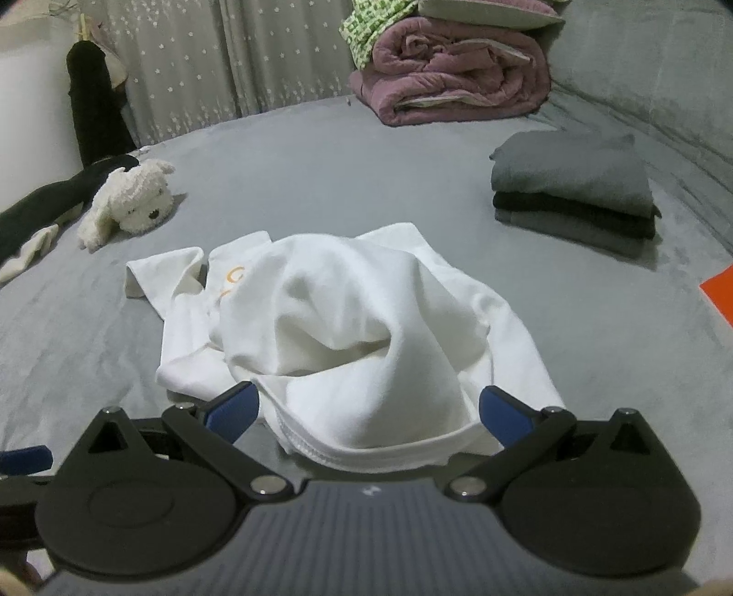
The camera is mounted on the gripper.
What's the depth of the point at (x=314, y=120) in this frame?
0.933 meters
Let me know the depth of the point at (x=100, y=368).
0.279 meters
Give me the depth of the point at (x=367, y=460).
0.140 meters
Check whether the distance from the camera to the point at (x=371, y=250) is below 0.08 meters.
No
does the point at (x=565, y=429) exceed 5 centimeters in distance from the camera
Yes
